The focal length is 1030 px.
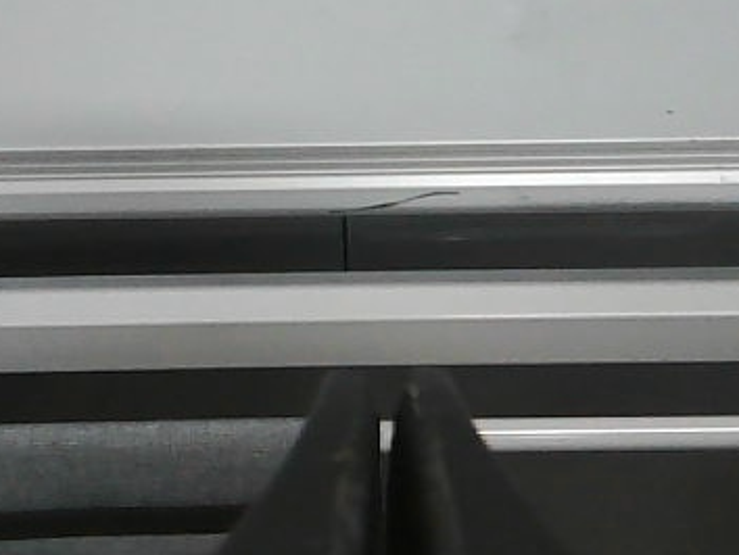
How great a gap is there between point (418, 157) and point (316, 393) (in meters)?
0.09

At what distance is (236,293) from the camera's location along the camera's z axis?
0.944 feet

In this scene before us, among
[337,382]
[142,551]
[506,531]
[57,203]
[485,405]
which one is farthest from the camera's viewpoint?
[142,551]

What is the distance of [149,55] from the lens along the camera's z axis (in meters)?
0.23

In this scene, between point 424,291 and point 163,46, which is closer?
point 163,46

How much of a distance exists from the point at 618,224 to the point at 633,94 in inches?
1.57

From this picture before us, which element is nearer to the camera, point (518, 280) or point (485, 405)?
point (518, 280)

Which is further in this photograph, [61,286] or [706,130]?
[61,286]

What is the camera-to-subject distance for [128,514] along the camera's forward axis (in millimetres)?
344

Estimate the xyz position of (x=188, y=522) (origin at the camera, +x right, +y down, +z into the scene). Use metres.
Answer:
(-0.058, 0.078, 0.346)

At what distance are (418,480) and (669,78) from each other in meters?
0.17

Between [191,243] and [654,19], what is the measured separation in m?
0.13

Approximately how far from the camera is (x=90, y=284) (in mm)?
288

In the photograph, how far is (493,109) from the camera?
0.802 ft

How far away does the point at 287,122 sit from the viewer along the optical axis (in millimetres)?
247

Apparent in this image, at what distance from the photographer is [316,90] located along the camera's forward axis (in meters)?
0.24

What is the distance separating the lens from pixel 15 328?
284 mm

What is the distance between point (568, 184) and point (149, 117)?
0.10m

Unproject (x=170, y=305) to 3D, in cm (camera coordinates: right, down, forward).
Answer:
(-5.5, 0.7, 28.6)

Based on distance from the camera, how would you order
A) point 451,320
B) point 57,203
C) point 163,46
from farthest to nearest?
1. point 451,320
2. point 57,203
3. point 163,46

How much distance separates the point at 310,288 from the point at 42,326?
2.84 inches

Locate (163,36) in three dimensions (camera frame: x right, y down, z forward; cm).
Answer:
(-4.7, -5.5, 23.1)

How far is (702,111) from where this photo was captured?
0.24 metres
